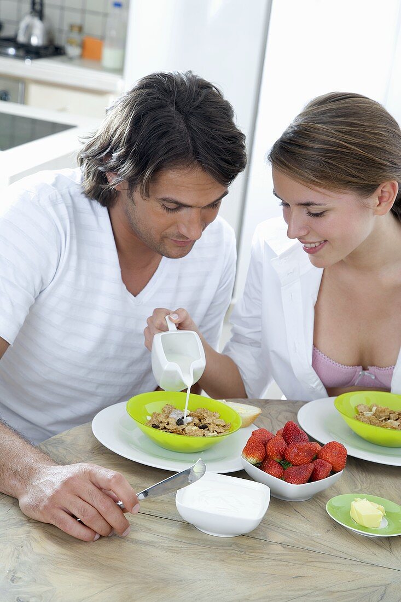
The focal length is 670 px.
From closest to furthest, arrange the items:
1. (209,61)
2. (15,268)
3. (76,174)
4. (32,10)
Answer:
1. (15,268)
2. (76,174)
3. (209,61)
4. (32,10)

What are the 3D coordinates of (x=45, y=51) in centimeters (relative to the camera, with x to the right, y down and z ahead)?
(-98, -158, 427)

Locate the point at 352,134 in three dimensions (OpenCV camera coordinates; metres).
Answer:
(0.30, -0.33, 1.35)

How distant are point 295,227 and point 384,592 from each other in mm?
764

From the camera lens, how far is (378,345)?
1585mm

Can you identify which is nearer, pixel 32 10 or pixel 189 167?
pixel 189 167

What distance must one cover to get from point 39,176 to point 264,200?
1.81 m

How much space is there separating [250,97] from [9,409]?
2.21 meters

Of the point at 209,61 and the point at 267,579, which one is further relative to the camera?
the point at 209,61

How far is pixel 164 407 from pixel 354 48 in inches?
84.6

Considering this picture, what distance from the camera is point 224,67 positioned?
3.24m

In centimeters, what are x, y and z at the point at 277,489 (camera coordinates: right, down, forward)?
(12, 29, 104)

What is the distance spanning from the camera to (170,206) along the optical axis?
1409 mm

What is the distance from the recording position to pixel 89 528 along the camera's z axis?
925mm

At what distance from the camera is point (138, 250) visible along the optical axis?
158 centimetres

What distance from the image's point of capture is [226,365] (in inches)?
66.1

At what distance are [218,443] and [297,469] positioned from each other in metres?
0.21

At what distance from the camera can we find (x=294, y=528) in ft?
3.30

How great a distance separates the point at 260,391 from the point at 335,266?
0.39 meters

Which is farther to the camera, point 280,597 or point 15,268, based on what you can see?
point 15,268

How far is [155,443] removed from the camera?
1178 millimetres

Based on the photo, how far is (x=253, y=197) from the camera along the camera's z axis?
326 cm

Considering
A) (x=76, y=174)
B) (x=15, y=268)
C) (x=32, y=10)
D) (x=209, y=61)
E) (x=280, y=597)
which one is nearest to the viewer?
(x=280, y=597)
